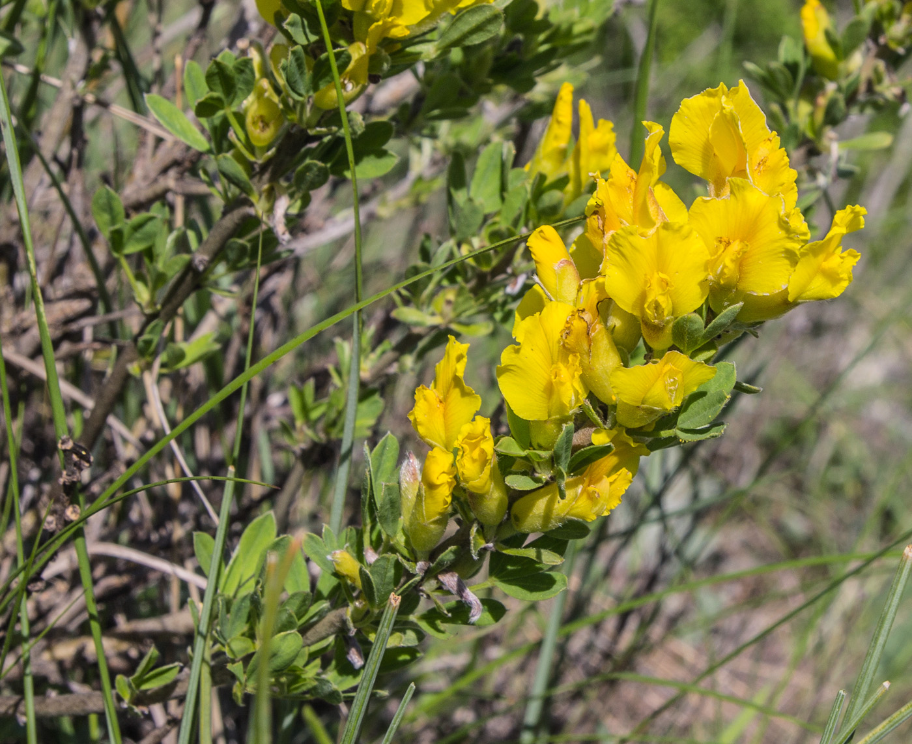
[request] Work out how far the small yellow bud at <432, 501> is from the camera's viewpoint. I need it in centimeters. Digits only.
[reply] 19.4
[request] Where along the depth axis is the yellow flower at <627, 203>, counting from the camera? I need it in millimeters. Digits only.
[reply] 195
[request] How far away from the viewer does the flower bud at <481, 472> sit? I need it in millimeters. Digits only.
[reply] 190
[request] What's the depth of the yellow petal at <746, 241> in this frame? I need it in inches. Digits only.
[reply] 7.5
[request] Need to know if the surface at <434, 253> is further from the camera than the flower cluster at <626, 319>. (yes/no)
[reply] yes
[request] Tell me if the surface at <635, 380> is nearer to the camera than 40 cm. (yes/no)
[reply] yes
